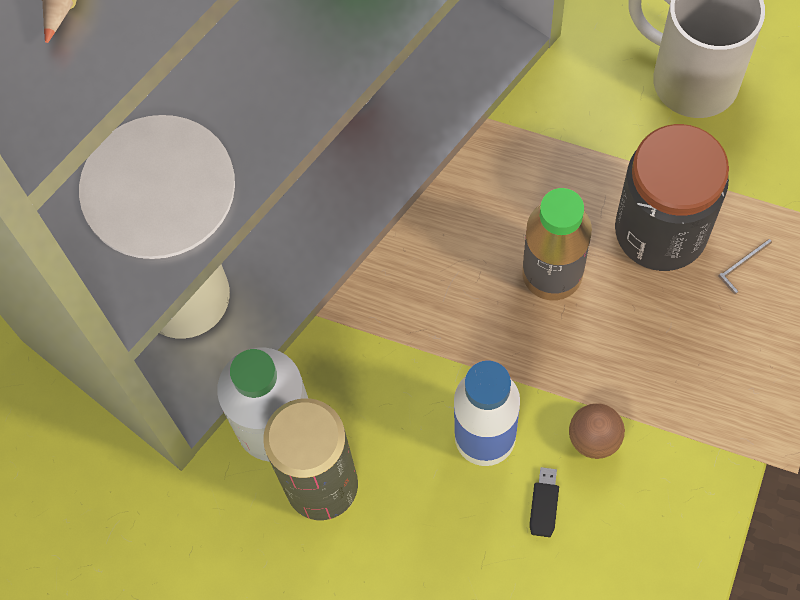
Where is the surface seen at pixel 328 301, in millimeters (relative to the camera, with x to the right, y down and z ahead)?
(-55, 1, 1129)

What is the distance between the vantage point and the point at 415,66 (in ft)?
3.88

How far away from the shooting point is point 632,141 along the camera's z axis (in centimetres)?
116.8

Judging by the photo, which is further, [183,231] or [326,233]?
[326,233]

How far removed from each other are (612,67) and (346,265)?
27.5cm

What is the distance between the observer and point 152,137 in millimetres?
920

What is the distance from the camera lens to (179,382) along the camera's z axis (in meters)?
1.09

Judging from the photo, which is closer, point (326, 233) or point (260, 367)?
point (260, 367)

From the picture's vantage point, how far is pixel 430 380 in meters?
1.10

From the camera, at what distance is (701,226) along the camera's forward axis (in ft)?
3.46

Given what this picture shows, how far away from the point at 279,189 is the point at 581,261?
10.27 inches

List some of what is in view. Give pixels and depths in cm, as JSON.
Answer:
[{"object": "USB stick", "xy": [544, 504], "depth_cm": 105.9}]

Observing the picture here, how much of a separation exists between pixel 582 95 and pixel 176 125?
391 mm

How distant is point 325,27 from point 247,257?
24.0 centimetres

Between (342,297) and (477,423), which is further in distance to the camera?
(342,297)

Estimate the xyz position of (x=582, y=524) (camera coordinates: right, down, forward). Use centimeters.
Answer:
(13.1, 16.1, 106.0)

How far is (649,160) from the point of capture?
3.393ft

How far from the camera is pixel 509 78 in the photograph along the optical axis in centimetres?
117.5
